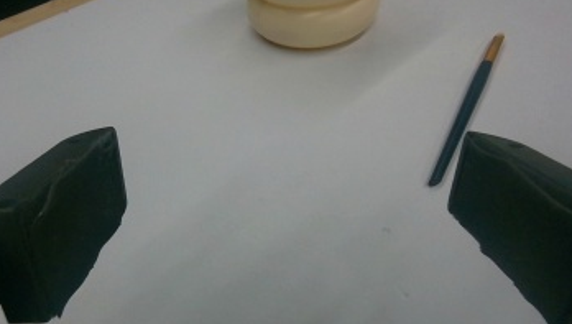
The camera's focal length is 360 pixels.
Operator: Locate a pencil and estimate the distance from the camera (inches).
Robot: column 465, row 109, 8 inches
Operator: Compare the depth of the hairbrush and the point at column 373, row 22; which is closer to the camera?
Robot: no hairbrush visible
